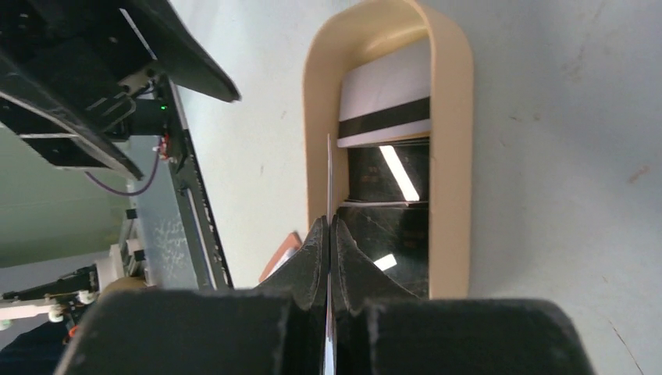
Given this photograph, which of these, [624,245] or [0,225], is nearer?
[624,245]

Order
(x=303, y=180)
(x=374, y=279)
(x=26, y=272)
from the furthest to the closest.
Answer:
1. (x=26, y=272)
2. (x=303, y=180)
3. (x=374, y=279)

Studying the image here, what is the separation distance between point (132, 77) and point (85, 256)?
2.214 meters

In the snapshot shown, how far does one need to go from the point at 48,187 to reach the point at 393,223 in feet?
6.054

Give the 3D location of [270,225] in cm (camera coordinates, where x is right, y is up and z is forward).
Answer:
(-6.8, -4.0, 36.1)

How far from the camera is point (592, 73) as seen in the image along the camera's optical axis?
0.456 ft

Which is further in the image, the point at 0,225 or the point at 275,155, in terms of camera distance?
the point at 0,225

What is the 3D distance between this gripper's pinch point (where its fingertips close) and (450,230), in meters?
0.061

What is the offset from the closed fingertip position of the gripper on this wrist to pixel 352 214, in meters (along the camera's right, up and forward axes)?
(0.014, -0.001, 0.080)

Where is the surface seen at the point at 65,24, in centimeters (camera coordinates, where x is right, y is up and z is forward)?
(-14.7, 9.0, 18.3)

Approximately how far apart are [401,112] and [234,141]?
27.1 centimetres

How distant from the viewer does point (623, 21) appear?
0.131 metres

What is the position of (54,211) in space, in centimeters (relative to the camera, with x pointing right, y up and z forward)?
(-134.9, -11.4, 160.5)

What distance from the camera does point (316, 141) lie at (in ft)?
0.746

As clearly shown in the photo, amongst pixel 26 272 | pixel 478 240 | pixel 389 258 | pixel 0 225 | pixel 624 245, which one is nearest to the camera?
pixel 624 245

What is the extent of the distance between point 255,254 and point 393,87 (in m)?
0.272

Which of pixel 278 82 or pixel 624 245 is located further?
pixel 278 82

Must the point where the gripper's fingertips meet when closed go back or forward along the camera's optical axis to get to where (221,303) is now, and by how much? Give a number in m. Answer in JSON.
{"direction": "back", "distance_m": 0.117}

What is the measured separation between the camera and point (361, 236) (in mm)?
225

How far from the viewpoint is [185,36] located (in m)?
0.183

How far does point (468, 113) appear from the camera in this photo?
16.7 cm

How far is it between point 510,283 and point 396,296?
13.2 centimetres

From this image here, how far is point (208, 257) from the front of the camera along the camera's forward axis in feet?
1.693

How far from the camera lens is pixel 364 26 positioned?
0.198 m

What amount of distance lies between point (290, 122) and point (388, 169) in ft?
0.456

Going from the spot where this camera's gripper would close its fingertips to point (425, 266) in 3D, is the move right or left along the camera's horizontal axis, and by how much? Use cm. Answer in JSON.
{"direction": "right", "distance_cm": 5.3}

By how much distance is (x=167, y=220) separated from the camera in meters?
0.676
